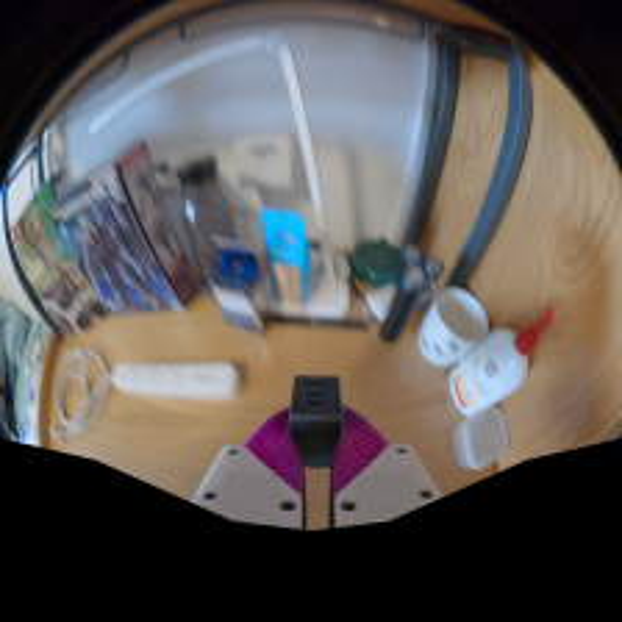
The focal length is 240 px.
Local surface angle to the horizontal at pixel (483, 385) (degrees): 89
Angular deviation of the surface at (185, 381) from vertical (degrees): 87
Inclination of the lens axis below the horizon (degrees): 53
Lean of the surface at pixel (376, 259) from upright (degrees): 87
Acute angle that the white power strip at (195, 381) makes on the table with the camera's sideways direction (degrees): 6
